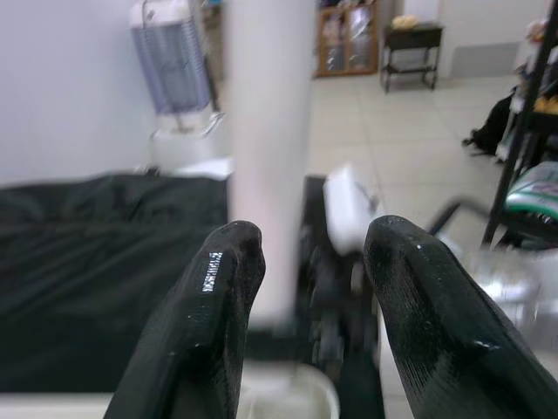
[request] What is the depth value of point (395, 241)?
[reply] 0.082 m
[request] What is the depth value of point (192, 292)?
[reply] 0.064 m
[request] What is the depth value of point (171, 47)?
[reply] 1.072 m
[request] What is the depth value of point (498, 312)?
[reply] 0.061 m
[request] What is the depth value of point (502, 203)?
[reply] 0.977 m
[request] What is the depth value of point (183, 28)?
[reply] 1.038 m
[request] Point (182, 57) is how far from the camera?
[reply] 1.090 m
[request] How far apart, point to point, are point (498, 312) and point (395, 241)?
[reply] 0.026 m
